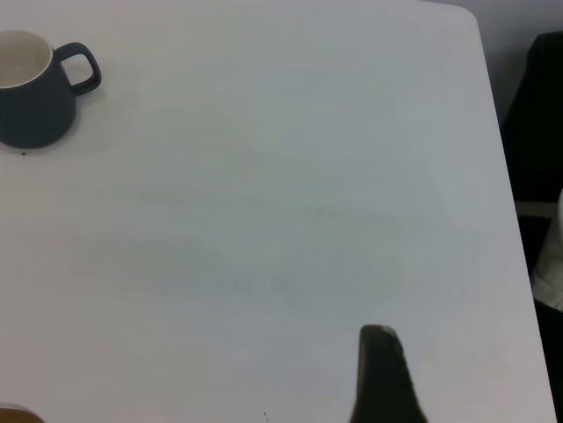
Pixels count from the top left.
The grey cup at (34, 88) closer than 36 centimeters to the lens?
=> nope
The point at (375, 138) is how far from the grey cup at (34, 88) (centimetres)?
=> The vector from the grey cup at (34, 88) to the point at (375, 138) has a length of 34.2 centimeters.
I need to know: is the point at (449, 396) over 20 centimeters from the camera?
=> yep
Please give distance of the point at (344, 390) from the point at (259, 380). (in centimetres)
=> The real-world distance between the point at (344, 390) and the point at (259, 380) is approximately 7.2 centimeters.
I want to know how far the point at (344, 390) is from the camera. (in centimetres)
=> Measured from the camera, the point at (344, 390) is 45.0 centimeters away.
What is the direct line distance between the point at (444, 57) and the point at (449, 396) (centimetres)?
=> The vector from the point at (444, 57) to the point at (449, 396) has a length of 40.8 centimeters.
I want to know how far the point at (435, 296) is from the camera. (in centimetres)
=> Relative to the camera, the point at (435, 296) sits at a depth of 50.0 centimeters.
